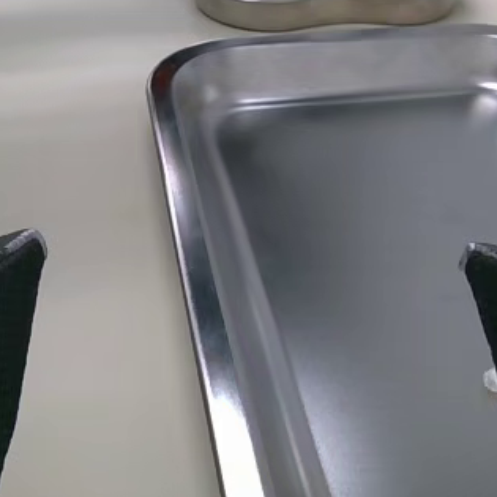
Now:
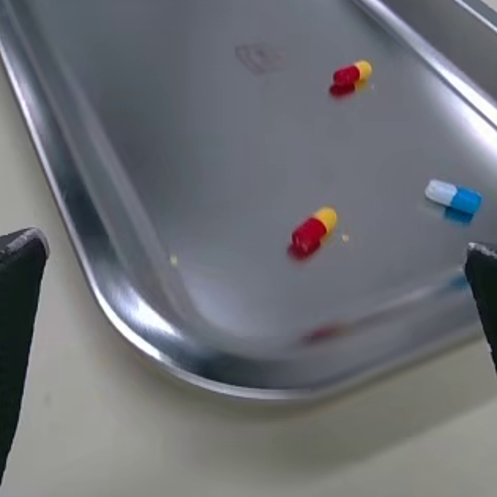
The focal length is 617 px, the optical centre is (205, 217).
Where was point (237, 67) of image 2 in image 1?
[471, 311]
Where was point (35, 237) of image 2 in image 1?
on the gripper
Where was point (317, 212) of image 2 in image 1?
out of view
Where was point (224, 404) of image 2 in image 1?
out of view
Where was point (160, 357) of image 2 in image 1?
out of view
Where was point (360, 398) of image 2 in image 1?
out of view
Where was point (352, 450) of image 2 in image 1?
out of view
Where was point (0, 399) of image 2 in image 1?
on the gripper
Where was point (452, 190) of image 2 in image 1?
out of view
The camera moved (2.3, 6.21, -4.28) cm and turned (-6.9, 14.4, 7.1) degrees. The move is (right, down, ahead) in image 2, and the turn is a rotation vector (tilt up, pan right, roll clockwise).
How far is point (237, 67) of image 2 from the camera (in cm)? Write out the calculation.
In image 1: (471, 311)
Lens distortion: small
Without the rotation = (471, 311) rotated by (6.9, -14.4, -7.1) degrees = (305, 210)
Shift in y = 210 - 67 = 143 px
Pixels from centre = 210 - 217 = -7 px
Depth = (focal length * move down - pixels from centre * move ahead) / shift = (617 * 6.21 - (-7) * (-4.28)) / 143 = (3831.57 - 29.96) / 143 = 3801.61 / 143 = 26.6 cm
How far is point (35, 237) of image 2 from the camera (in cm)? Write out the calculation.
In image 1: it moves with the camera, so can't triangulate
Estimated depth ~ 9.8 cm
